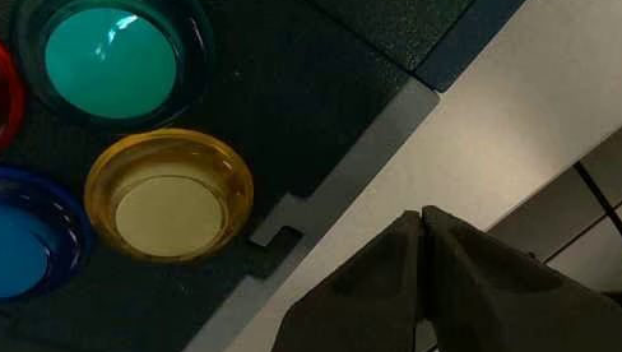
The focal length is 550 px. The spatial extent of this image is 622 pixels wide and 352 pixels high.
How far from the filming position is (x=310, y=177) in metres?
0.124

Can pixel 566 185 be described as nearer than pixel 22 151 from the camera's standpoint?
No

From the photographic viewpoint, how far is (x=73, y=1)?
0.295 feet

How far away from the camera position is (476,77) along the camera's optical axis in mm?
217

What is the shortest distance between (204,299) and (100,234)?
0.031m

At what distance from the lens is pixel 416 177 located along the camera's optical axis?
0.242 meters

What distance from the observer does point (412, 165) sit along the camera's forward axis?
0.778ft

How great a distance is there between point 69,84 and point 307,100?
4.3 centimetres

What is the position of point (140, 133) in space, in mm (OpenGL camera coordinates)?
(-32, 8, -109)

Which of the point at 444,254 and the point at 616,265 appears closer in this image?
the point at 444,254

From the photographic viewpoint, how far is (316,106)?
114mm

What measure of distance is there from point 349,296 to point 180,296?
6.1 cm

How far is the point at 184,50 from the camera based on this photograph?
0.317ft

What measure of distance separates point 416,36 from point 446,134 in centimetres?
12.8

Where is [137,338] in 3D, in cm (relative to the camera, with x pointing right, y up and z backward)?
(-4.1, -3.9, -14.3)

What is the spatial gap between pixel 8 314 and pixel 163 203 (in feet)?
0.159

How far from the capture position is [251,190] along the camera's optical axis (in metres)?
0.122

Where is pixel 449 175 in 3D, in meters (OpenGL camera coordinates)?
(0.062, 0.000, -0.243)

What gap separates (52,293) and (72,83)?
0.185 feet

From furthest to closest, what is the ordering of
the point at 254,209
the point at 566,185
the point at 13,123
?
1. the point at 566,185
2. the point at 254,209
3. the point at 13,123

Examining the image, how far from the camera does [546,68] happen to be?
0.219 metres

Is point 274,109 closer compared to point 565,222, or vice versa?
point 274,109

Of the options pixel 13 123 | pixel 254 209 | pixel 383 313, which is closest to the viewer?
pixel 383 313
